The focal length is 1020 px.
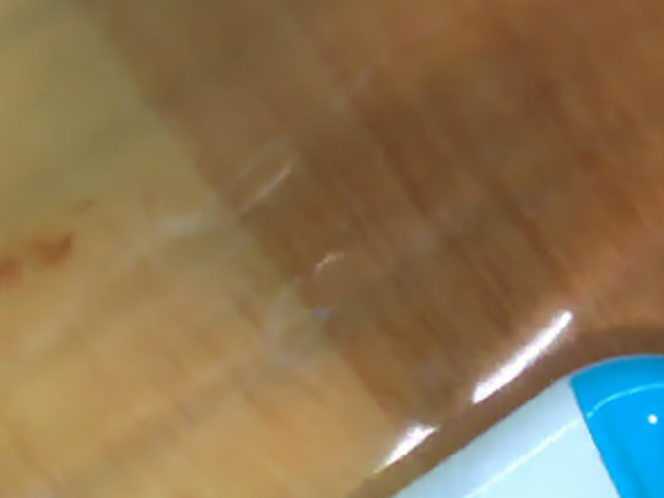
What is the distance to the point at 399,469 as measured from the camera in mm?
306

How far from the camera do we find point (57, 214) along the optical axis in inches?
11.90

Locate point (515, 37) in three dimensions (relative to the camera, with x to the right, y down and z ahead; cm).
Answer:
(5.1, -5.9, 28.5)

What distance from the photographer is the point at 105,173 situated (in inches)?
11.79

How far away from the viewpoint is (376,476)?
307 mm

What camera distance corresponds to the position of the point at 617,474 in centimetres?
27.6

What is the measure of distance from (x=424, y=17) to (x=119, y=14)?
0.083 meters

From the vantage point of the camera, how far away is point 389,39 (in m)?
0.288

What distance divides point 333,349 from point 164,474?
62mm

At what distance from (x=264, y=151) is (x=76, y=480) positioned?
11.2 centimetres

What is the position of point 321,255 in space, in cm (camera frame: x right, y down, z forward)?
(-0.3, 0.2, 29.8)

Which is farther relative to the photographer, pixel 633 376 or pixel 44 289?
pixel 44 289

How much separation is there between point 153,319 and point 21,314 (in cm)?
3.6

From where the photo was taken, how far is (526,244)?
29.3cm

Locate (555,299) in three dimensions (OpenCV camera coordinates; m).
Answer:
(0.065, 0.015, 0.295)

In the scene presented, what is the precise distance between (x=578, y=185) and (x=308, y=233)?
7.9cm

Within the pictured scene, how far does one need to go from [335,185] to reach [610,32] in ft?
0.291

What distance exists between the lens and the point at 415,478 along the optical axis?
1.004ft

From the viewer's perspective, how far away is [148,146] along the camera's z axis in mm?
297

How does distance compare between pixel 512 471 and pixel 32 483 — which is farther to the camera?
pixel 32 483
